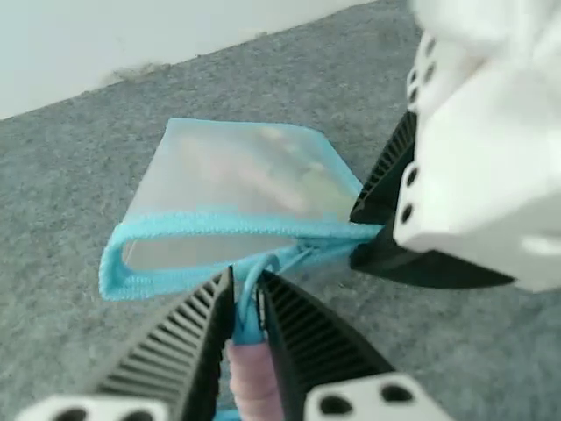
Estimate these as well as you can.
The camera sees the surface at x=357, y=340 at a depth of 93 millimetres.
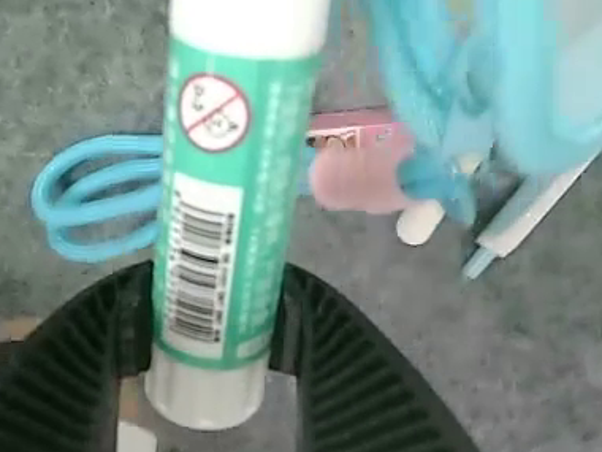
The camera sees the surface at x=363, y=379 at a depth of 104 millimetres.
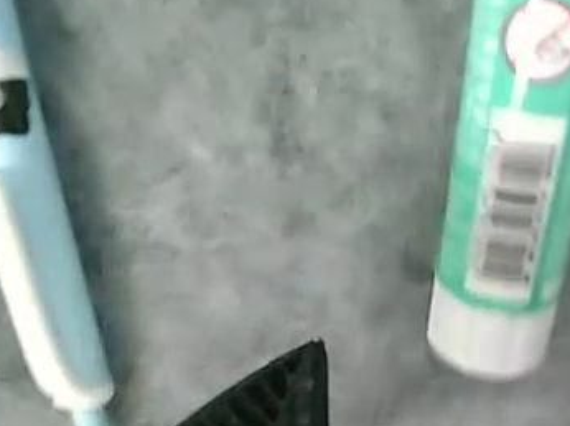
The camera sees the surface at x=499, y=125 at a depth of 99 millimetres.
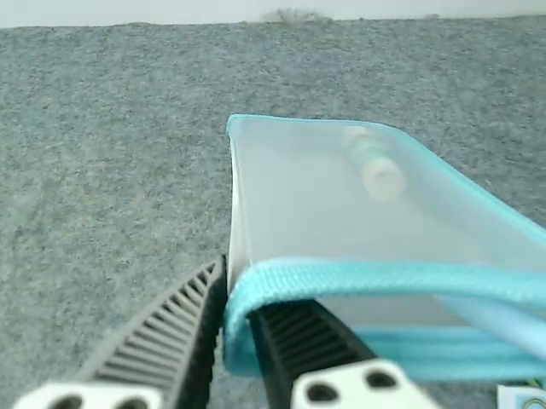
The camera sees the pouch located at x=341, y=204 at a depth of 210 millimetres.
